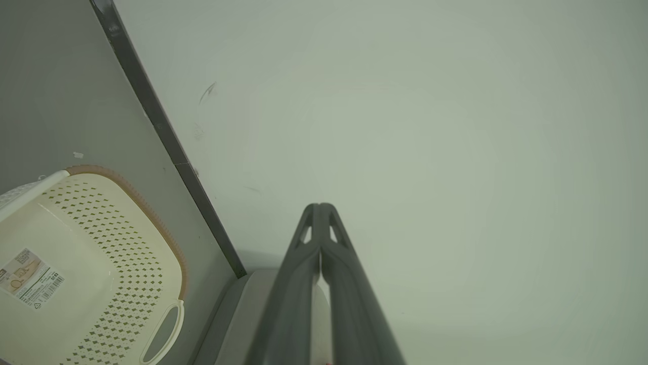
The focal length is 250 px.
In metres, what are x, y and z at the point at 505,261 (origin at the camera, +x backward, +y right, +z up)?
(-0.617, 0.470, -0.224)

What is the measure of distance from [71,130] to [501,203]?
80.7 centimetres

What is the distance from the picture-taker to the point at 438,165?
50.6cm

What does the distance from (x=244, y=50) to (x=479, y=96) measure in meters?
0.42

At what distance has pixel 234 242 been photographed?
2.557ft

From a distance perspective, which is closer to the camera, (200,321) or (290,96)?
(290,96)

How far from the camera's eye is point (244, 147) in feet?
1.86

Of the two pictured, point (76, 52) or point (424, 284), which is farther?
point (424, 284)

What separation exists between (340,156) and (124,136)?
0.43 meters

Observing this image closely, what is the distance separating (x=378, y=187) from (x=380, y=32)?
1.035ft

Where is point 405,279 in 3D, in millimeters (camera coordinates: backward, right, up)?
(-716, 243, -305)

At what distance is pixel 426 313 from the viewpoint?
0.78 m

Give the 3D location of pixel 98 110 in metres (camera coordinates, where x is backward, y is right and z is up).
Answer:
(-0.416, -0.389, 0.111)

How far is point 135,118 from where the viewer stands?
491 millimetres

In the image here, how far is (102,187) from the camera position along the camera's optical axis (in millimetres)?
318

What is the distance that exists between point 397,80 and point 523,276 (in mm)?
619

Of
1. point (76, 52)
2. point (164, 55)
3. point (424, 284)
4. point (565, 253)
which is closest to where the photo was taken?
point (76, 52)

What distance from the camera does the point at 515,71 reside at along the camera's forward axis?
0.38 m

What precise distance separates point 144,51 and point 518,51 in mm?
656

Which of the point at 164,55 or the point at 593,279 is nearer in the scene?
the point at 164,55

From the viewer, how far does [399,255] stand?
0.67 m

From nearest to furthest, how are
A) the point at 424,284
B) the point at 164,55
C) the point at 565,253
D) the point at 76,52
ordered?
the point at 76,52, the point at 164,55, the point at 565,253, the point at 424,284

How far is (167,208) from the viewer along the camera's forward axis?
1.865 feet
